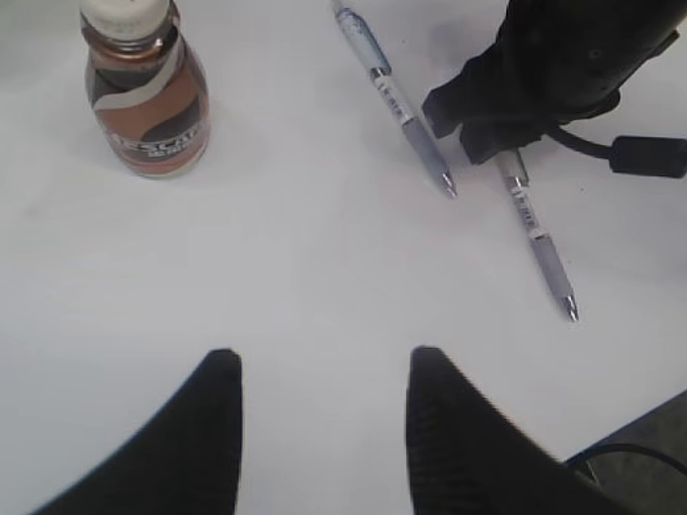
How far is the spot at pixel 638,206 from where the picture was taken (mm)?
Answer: 433 millimeters
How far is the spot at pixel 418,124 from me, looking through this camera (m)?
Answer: 0.404 meters
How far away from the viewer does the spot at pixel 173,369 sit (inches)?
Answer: 14.3 inches
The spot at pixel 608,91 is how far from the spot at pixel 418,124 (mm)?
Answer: 131 millimeters
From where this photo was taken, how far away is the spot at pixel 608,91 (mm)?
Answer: 295 millimeters
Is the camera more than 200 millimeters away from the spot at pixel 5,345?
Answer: yes
